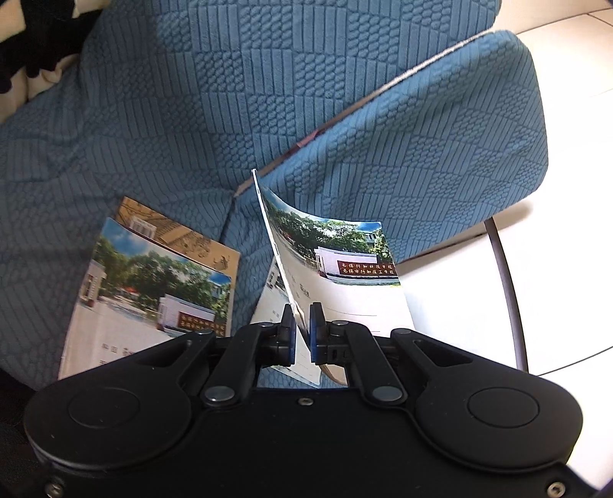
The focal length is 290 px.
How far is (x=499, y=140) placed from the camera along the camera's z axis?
360 mm

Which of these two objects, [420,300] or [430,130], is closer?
[430,130]

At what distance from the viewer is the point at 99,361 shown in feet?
0.610

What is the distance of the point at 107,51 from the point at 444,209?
61.6cm

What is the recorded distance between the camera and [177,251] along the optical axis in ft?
1.102

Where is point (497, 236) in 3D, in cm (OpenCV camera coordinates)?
(46.0, -1.4, 57.2)

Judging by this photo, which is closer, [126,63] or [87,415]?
[87,415]

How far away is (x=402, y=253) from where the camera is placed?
589 mm

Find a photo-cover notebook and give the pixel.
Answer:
[337, 268]

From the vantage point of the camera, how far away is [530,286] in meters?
0.465

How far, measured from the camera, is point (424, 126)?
1.150ft

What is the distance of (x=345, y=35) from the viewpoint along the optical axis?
27.3cm

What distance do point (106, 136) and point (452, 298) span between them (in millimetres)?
724

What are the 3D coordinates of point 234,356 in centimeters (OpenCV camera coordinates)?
(-2.1, 3.4, 7.7)

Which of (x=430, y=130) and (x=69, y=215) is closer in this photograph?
(x=69, y=215)

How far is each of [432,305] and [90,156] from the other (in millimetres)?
712

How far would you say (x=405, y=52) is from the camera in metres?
0.279

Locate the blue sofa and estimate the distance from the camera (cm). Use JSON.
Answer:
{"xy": [268, 115], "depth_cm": 35.8}

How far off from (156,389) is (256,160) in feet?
1.272
